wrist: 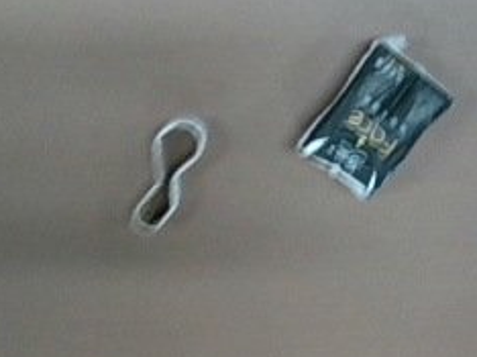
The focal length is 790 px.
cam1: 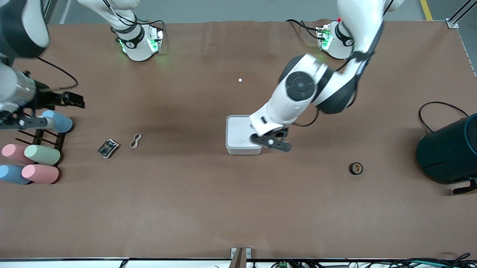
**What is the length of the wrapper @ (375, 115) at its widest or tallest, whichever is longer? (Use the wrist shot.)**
~75 millimetres

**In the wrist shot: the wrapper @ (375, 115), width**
~51 millimetres

